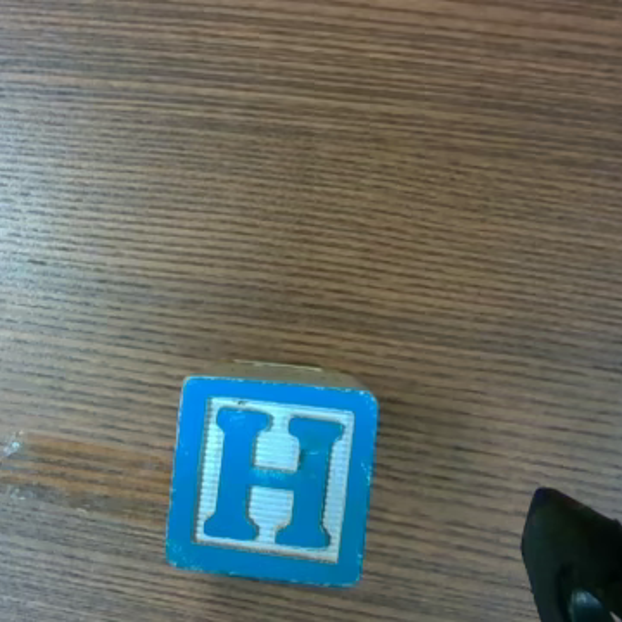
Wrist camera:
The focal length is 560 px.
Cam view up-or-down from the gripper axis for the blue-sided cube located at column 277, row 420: up
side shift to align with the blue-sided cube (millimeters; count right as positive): 4
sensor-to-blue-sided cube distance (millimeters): 85
